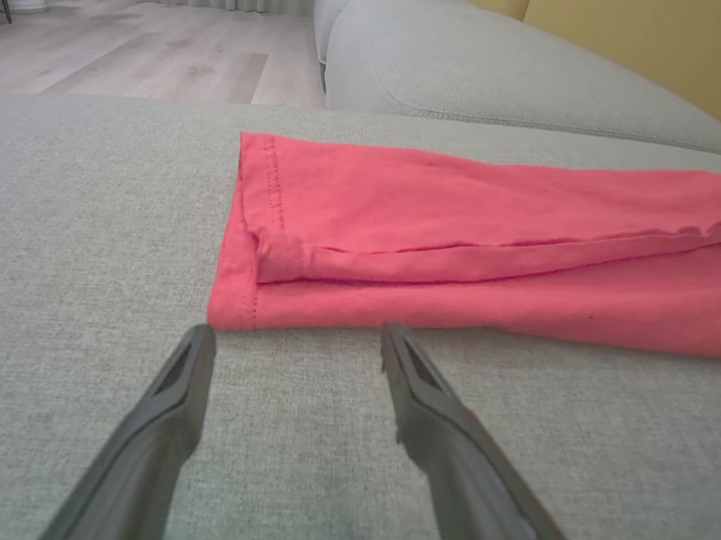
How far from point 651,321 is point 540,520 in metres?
0.140

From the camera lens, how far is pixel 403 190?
218 mm

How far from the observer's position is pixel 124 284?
154mm

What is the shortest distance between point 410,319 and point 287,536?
0.084 metres

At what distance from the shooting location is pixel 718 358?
0.587ft

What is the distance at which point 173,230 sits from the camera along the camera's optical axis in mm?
185

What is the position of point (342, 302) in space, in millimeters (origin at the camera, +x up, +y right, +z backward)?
(-12, -7, -156)

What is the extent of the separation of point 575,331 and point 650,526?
67mm

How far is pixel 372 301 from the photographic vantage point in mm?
158

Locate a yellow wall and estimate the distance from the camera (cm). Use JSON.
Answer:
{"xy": [690, 38], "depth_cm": 84.7}

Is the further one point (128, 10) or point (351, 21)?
point (128, 10)

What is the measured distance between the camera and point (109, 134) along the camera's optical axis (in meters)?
0.264

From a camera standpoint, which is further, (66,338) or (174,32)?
(174,32)

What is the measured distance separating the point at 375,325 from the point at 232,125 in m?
0.213

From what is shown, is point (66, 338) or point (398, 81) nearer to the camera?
point (66, 338)

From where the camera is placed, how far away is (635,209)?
0.817 ft

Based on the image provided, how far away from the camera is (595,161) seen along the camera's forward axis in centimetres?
33.0

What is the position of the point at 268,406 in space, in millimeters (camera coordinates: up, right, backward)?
(-43, -29, -128)
